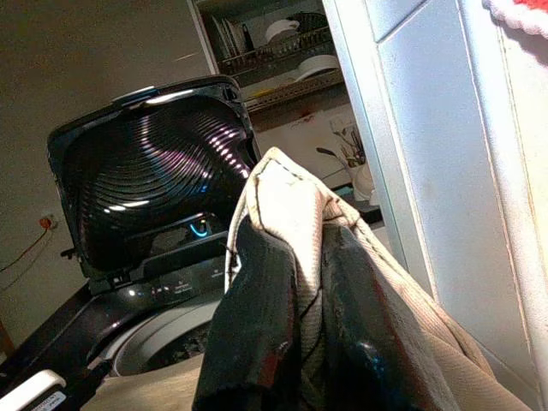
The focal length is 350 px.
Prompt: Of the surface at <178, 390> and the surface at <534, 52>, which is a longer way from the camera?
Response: the surface at <178, 390>

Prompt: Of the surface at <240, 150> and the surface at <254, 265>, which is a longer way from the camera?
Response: the surface at <240, 150>

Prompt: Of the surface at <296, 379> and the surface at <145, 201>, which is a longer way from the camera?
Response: the surface at <145, 201>

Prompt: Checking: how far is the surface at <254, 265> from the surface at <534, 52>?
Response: 21.7 centimeters

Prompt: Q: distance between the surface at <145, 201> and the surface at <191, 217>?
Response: 11.4 centimeters

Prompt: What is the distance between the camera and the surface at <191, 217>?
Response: 80.0 centimeters

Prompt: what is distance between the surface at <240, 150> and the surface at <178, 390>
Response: 52.4 centimeters

